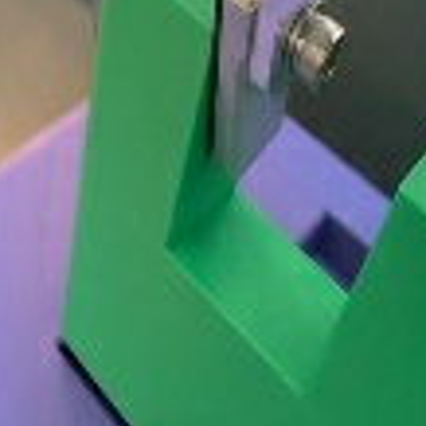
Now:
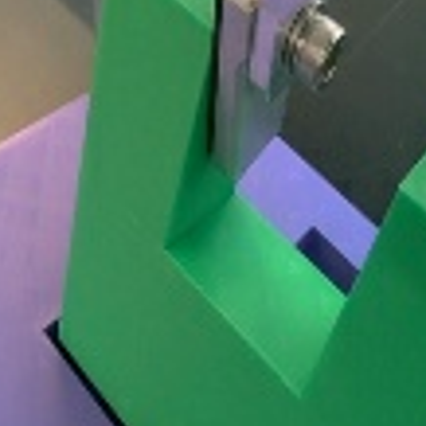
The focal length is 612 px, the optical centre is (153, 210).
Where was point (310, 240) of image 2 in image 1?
[322, 224]
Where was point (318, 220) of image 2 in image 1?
[331, 203]
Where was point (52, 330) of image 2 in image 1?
[62, 342]
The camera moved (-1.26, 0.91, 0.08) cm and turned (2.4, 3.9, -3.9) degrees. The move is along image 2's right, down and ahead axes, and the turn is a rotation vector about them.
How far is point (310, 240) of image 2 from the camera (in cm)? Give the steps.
In image 1: (322, 224)
Lens distortion: small, but non-square pixels can throw off triangulation
Depth by eye ≈ 24.6 cm
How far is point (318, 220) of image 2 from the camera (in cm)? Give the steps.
In image 1: (331, 203)
Lens distortion: small
Without the rotation = (331, 203) rotated by (-2.4, -3.9, 3.9) degrees = (286, 239)
Disparity in x = 286 - 318 = -32 px
Pixels from centre = 286 - 153 = 133 px
Depth = (focal length × move right - pixels from centre × move ahead) / disparity = (612 × (-1.26) - 133 × 0.08) / (-32) = (-771.12 - 10.64) / (-32) = -781.76 / (-32) = 24.4 cm
